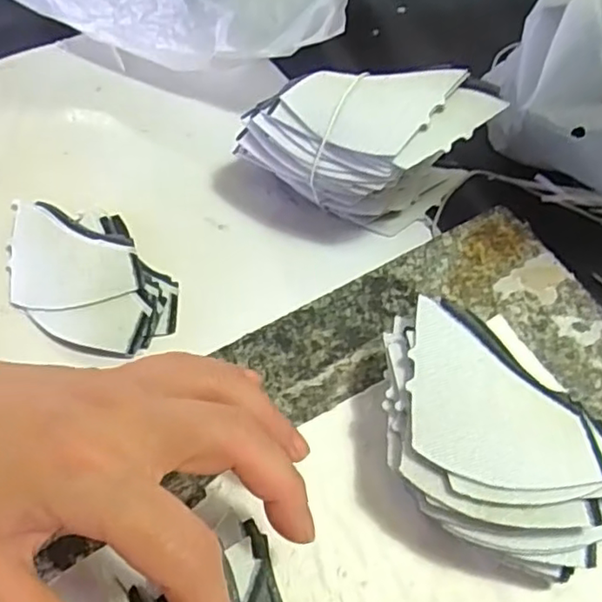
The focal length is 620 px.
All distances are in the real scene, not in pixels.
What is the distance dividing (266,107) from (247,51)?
0.072m

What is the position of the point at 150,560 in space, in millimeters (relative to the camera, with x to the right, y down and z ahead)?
(-44, 76, 182)

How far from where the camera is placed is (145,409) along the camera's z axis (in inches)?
8.17

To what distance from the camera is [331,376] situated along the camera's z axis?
0.300 metres

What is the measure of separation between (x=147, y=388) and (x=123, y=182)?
21.4 centimetres

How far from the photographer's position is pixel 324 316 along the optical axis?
316 mm

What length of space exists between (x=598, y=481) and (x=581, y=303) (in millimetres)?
119

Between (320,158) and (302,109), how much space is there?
0.028m

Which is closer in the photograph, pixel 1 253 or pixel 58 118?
pixel 1 253

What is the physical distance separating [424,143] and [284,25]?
12.9 centimetres

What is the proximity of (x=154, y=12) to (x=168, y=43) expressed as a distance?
2.0 cm

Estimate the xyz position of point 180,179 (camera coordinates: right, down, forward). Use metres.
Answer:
(-0.077, -0.078, 0.398)

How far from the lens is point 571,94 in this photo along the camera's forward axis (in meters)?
0.318

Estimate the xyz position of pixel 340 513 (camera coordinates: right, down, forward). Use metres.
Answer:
(0.017, 0.092, 0.268)

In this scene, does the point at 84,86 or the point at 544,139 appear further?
the point at 84,86

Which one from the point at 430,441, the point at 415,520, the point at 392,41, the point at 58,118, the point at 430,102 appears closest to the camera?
the point at 430,441

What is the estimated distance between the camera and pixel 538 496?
22.6 cm

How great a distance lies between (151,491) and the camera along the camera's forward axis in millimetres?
188

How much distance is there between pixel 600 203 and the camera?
382mm

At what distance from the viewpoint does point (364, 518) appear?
0.268 meters

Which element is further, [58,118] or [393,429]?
[58,118]

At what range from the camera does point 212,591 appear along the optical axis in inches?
7.39

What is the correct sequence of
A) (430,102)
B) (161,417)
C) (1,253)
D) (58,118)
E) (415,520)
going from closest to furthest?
(161,417) < (415,520) < (430,102) < (1,253) < (58,118)
